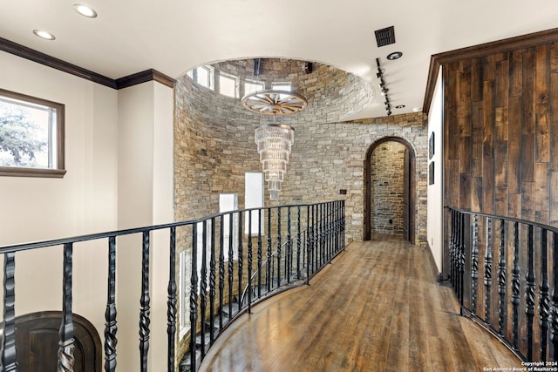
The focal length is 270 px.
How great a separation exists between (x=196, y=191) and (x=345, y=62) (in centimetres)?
413

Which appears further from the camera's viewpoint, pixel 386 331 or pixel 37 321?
pixel 37 321

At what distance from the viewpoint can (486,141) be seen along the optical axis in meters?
2.85

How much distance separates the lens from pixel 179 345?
4895 mm

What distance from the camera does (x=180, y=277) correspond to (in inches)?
214

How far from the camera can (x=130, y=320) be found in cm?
341

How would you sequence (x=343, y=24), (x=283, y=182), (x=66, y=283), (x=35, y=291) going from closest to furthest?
1. (x=66, y=283)
2. (x=343, y=24)
3. (x=35, y=291)
4. (x=283, y=182)

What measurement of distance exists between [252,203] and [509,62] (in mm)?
5939

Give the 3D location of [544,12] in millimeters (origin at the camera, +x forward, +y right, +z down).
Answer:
(2264, 2250, -1470)

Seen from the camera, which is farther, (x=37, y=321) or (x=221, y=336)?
(x=37, y=321)

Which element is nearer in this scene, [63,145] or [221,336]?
[221,336]

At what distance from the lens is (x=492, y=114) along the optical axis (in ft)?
9.30

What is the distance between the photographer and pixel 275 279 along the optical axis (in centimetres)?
732

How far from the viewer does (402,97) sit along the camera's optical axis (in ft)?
14.3

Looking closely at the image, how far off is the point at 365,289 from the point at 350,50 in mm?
2611

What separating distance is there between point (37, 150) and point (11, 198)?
0.60 meters

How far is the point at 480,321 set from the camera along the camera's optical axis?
213 centimetres

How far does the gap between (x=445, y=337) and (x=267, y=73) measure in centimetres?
707

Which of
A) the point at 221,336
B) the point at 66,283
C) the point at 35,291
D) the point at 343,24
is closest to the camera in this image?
the point at 66,283

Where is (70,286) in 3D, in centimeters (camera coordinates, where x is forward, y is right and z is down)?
(104, -82, 39)

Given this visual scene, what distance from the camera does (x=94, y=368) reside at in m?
3.53

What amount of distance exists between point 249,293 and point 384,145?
6627 millimetres

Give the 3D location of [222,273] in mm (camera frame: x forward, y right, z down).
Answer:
(2008, -423, 662)
